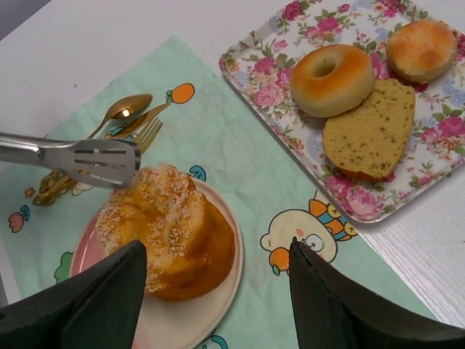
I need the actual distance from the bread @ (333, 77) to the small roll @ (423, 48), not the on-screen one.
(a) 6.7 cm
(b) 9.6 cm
b
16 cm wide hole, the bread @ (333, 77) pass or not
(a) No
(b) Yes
b
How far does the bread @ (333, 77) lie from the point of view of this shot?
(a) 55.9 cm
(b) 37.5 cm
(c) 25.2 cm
b
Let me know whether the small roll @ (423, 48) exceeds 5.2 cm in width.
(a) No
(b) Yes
b
